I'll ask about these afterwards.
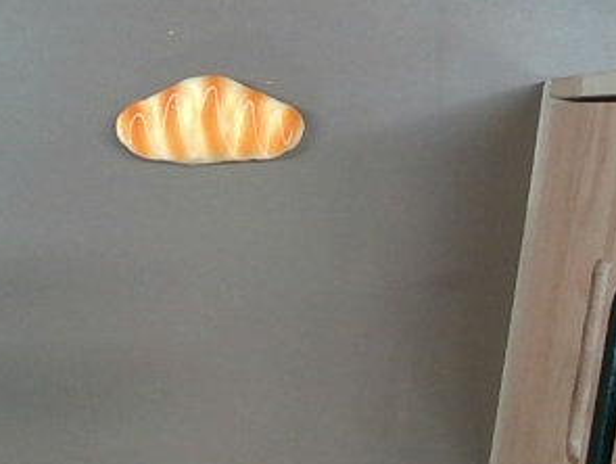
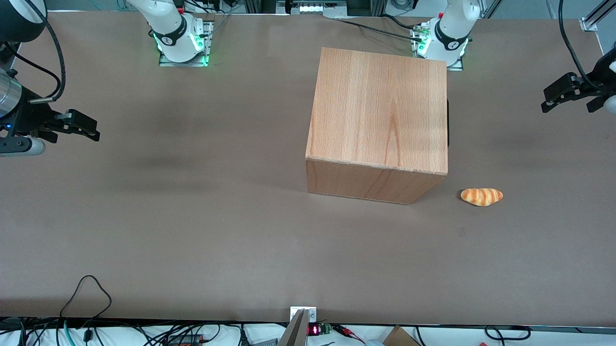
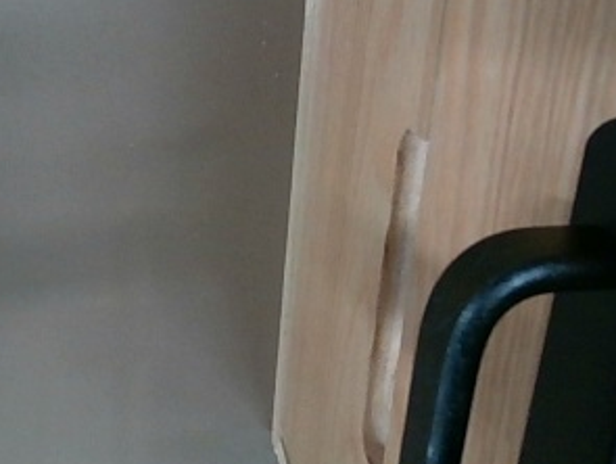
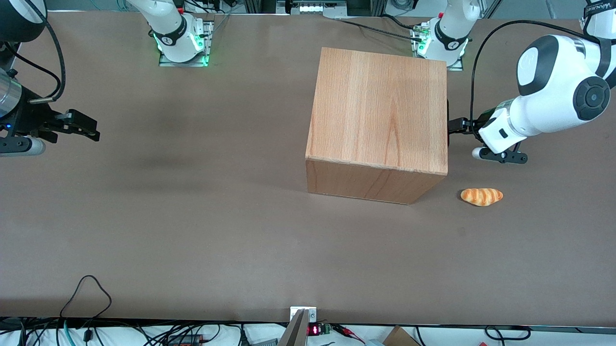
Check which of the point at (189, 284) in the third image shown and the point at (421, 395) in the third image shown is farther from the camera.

The more distant is the point at (189, 284) in the third image shown.

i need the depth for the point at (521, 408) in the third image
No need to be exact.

The camera is 18 centimeters from the point at (521, 408) in the third image.

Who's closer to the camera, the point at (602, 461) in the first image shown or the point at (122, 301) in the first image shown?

The point at (602, 461) in the first image shown is in front.

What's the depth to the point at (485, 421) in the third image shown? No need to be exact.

The depth is 20 centimeters.

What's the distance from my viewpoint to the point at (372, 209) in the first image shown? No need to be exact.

About 62 centimeters from the camera.

